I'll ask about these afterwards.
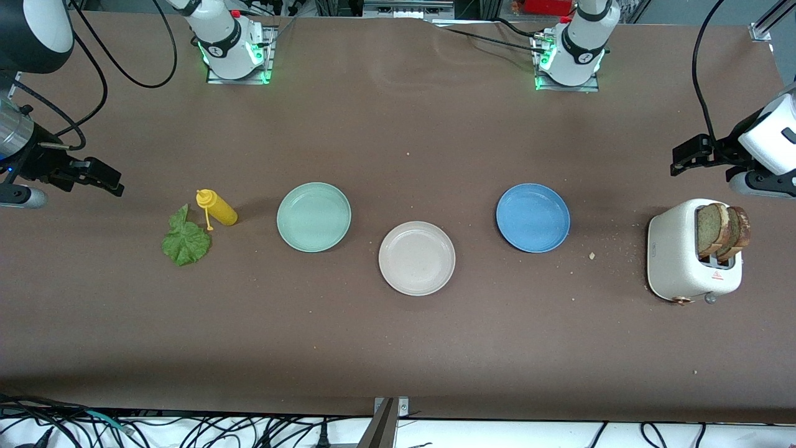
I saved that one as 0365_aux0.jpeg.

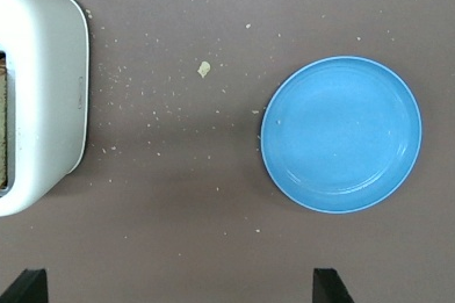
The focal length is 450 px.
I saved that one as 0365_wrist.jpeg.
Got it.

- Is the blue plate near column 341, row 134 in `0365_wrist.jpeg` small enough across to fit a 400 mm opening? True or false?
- true
